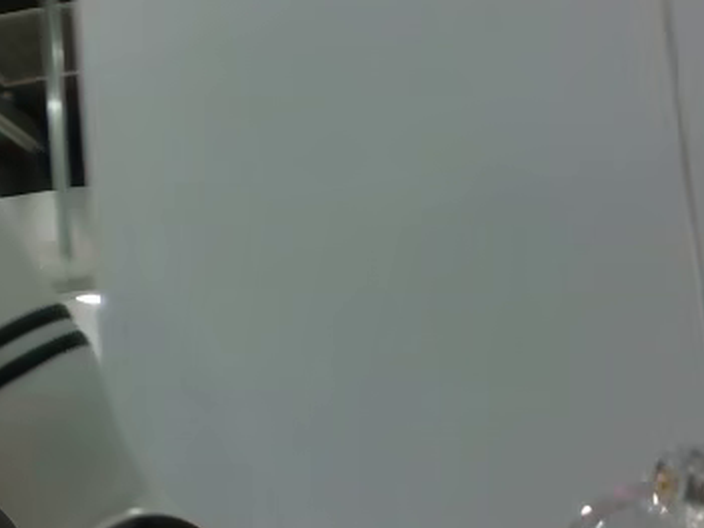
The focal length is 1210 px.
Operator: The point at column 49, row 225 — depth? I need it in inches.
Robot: 186.1 inches.
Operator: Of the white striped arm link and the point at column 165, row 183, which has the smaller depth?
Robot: The white striped arm link.
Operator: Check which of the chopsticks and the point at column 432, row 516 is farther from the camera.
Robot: Not in view.
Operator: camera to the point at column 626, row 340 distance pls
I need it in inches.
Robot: 28.7 inches.
